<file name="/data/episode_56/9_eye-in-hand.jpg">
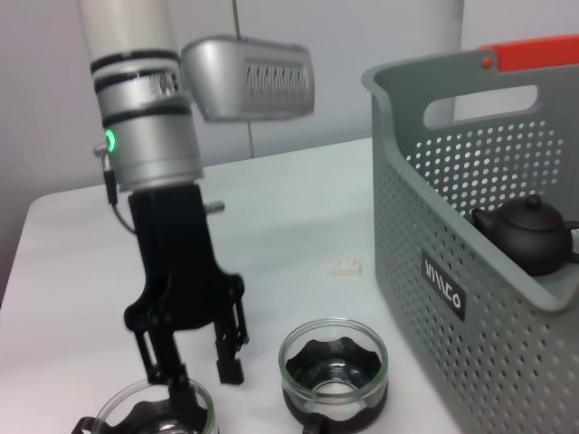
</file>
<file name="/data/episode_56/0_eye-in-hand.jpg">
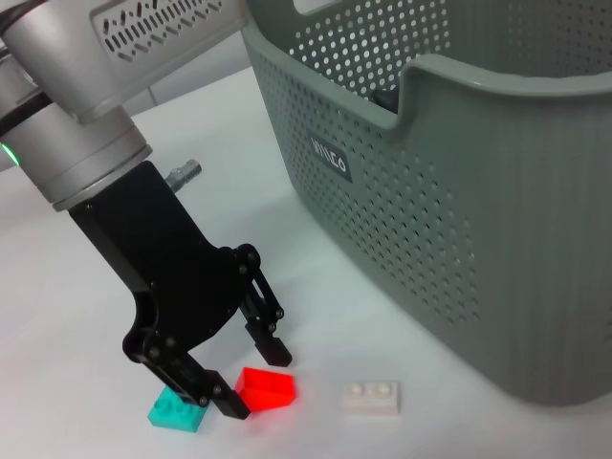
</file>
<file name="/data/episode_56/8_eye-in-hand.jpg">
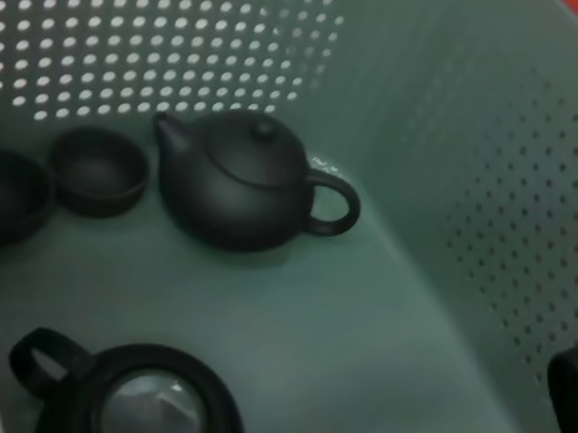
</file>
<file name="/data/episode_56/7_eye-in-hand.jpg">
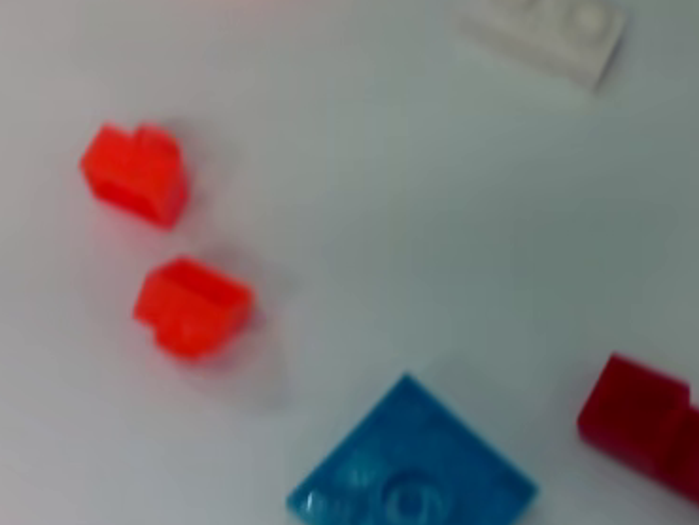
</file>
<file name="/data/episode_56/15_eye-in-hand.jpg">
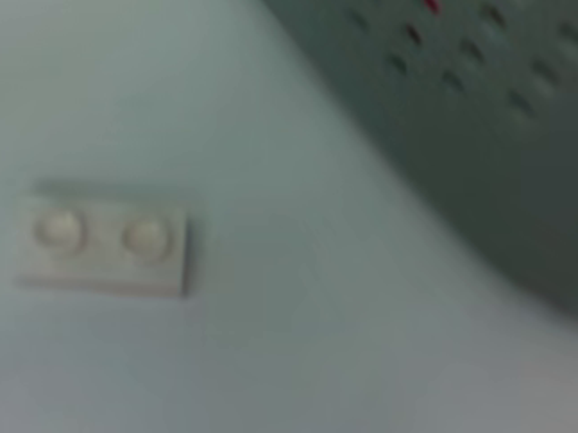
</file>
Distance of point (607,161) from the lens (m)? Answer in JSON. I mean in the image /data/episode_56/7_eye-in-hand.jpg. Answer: {"value_m": 0.230}
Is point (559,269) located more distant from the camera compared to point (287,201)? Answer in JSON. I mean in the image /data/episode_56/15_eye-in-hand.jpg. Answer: {"value": false}
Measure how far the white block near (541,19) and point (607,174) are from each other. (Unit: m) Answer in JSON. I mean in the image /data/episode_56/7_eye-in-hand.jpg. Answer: {"value_m": 0.034}
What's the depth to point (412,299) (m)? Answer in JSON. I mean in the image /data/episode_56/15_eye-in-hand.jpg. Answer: {"value_m": 0.210}
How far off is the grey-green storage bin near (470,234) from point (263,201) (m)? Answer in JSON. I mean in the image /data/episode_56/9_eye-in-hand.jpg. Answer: {"value_m": 0.390}
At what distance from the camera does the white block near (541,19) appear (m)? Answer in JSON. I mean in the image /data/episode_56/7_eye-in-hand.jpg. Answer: {"value_m": 0.230}
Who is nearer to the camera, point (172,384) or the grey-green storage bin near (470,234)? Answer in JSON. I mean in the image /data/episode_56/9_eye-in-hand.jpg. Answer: {"value": "grey-green storage bin near (470,234)"}
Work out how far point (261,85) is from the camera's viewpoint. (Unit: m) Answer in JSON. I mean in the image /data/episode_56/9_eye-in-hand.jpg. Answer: {"value_m": 0.342}
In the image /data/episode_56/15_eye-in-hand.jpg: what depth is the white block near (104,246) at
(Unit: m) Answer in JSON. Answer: {"value_m": 0.199}
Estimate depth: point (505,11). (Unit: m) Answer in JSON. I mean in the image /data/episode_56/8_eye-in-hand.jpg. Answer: {"value_m": 0.333}
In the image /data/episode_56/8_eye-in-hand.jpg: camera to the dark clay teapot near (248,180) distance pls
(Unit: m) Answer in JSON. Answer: {"value_m": 0.353}
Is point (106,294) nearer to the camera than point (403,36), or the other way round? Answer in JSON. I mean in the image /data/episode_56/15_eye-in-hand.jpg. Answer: {"value": "point (403,36)"}
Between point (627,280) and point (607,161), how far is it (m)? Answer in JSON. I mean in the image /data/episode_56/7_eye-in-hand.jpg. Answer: {"value_m": 0.026}
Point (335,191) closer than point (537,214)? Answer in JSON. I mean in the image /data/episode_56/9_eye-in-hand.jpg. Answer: {"value": false}
